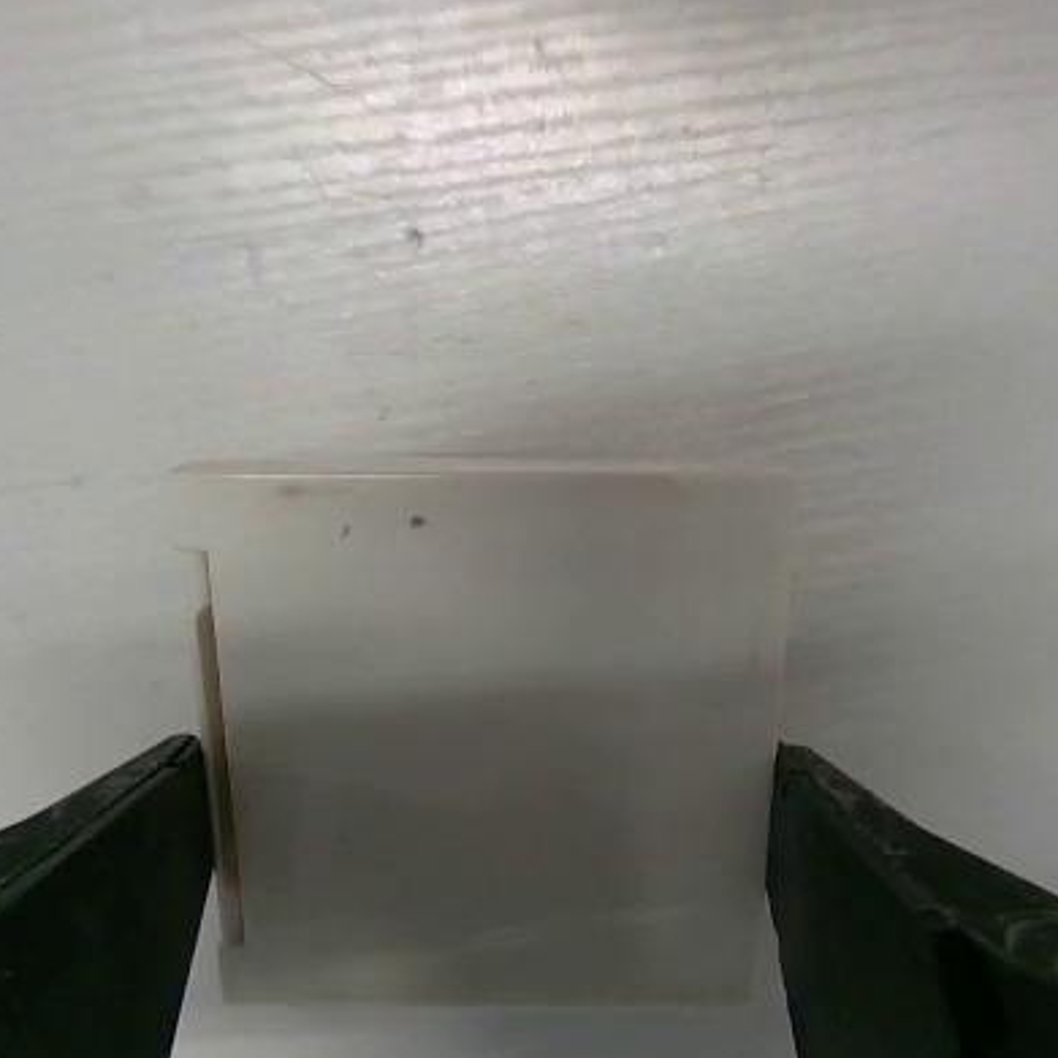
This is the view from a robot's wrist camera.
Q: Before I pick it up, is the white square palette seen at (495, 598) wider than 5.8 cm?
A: yes
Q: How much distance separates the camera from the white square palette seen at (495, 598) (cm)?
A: It's roughly 13.6 cm from the lens.
